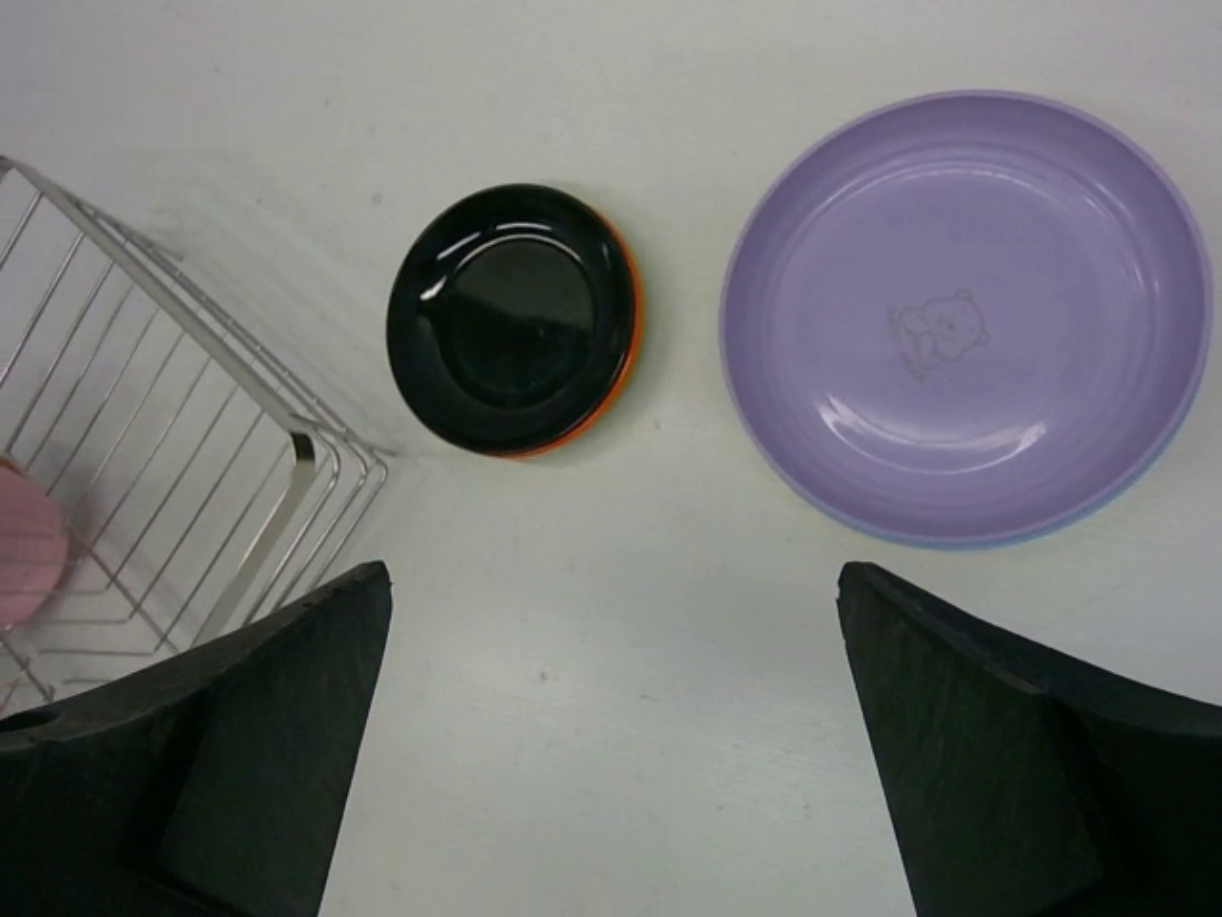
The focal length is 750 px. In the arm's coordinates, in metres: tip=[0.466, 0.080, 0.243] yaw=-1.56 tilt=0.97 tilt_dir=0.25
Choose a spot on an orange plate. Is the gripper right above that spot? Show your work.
Orange plate: at (634, 335)
Spot straight below the gripper: (775, 548)
Gap right in the image ≈ -0.066 m
Gap up in the image ≈ 0.111 m
Image right, in the arm's axes = (cos(yaw), sin(yaw)) = (cos(-1.56), sin(-1.56)) = (0.011, -1.000)
Image up, in the arm's axes = (-sin(yaw), cos(yaw)) = (1.000, 0.011)
Move = gap right × image right + gap up × image up = -0.066 × (0.011, -1.000) + 0.111 × (1.000, 0.011) = (0.110, 0.067) m
Target = tip + move = (0.466, 0.080) + (0.110, 0.067) = (0.576, 0.147) m
Length of the move = √(0.110² + 0.067²) = 0.129 m
Lined up (within 0.02 m)? 0.129 ≥ 0.02, so no
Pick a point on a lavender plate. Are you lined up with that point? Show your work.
Lavender plate: at (965, 316)
Spot straight below the gripper: (775, 548)
Gap right in the image ≈ 0.092 m
Gap up in the image ≈ 0.108 m
Image right, in the arm's axes = (cos(yaw), sin(yaw)) = (cos(-1.56), sin(-1.56)) = (0.011, -1.000)
Image up, in the arm's axes = (-sin(yaw), cos(yaw)) = (1.000, 0.011)
Move = gap right × image right + gap up × image up = 0.092 × (0.011, -1.000) + 0.108 × (1.000, 0.011) = (0.109, -0.091) m
Target = tip + move = (0.466, 0.080) + (0.109, -0.091) = (0.575, -0.011) m
Length of the move = √(0.109² + (-0.091)²) = 0.142 m
Lined up (within 0.02 m)? 0.142 ≥ 0.02, so no
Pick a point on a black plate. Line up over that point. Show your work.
Black plate: at (518, 316)
Spot straight below the gripper: (775, 548)
Gap right in the image ≈ -0.138 m
Gap up in the image ≈ 0.130 m
Image right, in the arm's axes = (cos(yaw), sin(yaw)) = (cos(-1.56), sin(-1.56)) = (0.011, -1.000)
Image up, in the arm's axes = (-sin(yaw), cos(yaw)) = (1.000, 0.011)
Move = gap right × image right + gap up × image up = -0.138 × (0.011, -1.000) + 0.130 × (1.000, 0.011) = (0.128, 0.139) m
Target = tip + move = (0.466, 0.080) + (0.128, 0.139) = (0.594, 0.219) m
Length of the move = √(0.128² + 0.139²) = 0.189 m
Already lined up (within 0.02 m)? 0.189 ≥ 0.02, so no
